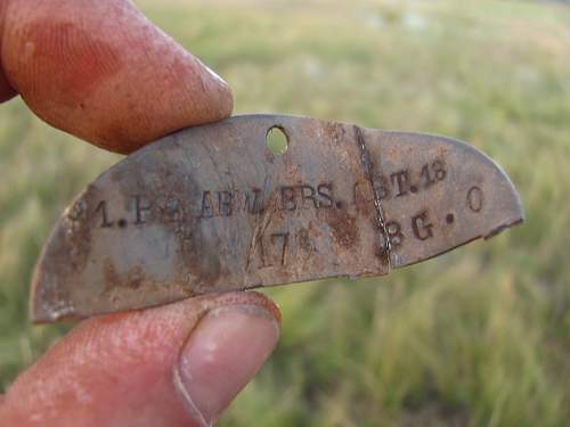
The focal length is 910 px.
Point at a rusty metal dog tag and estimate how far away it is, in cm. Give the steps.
Position in the image: (265, 214)
Opposite edges: (46, 248), (504, 173)
Size in the image = sqrt((504 - 46)^2 + (248 - 173)^2) = 464 px
Actual size: about 6.4 cm
Distance = focal length * actual size / size in the image = 910 * 6.4 / 464 = 12.6 cm
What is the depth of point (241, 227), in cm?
12.3
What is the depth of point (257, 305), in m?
0.119
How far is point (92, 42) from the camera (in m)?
0.125
